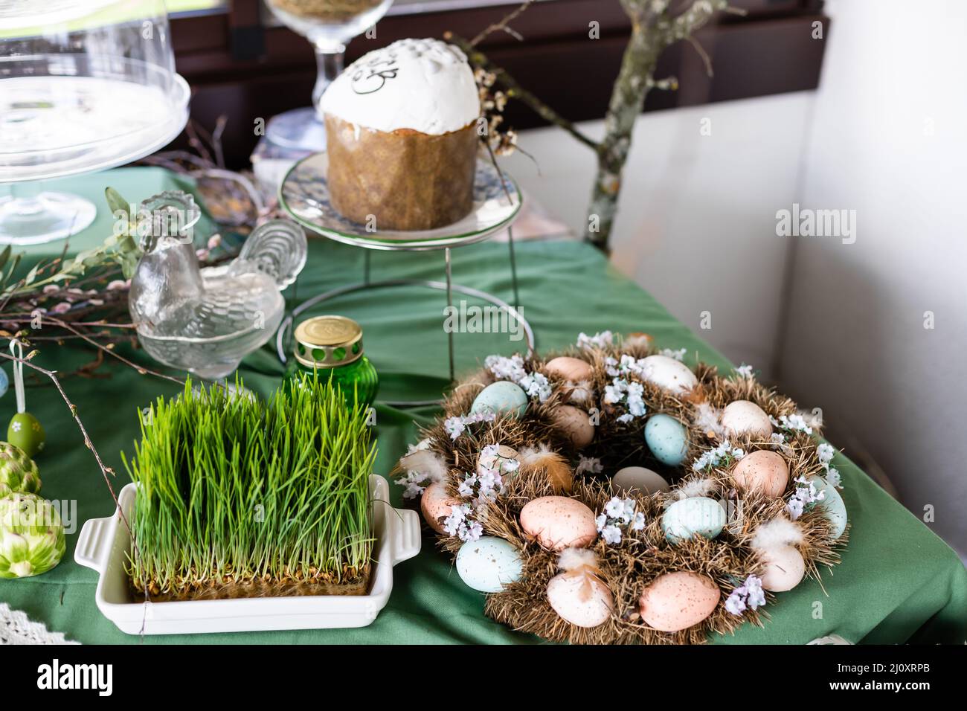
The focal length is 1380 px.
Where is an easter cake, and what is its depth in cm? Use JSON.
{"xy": [403, 137], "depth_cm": 112.3}
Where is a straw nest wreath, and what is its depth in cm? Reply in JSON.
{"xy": [624, 514], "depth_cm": 94.6}
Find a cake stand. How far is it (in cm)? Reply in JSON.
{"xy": [445, 239], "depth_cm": 113.0}
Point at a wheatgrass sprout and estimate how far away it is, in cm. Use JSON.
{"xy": [251, 495], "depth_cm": 94.7}
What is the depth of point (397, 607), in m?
0.979
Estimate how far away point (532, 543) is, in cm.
95.2
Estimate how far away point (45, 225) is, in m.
1.294
